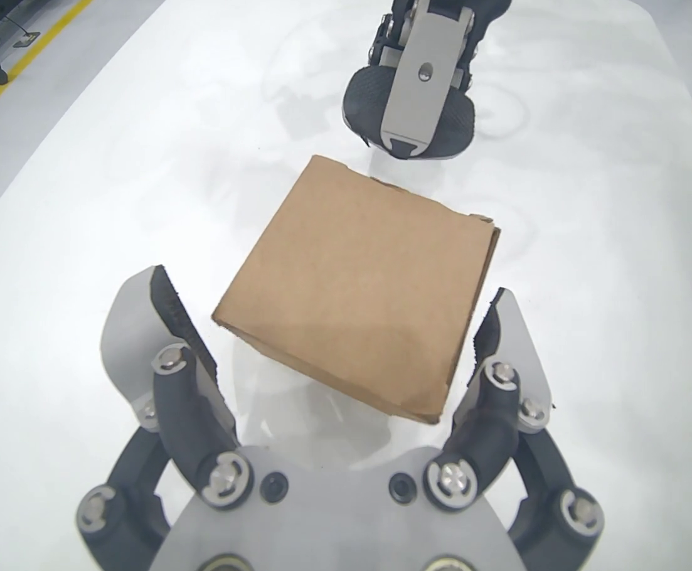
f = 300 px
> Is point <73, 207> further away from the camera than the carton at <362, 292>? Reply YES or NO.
YES
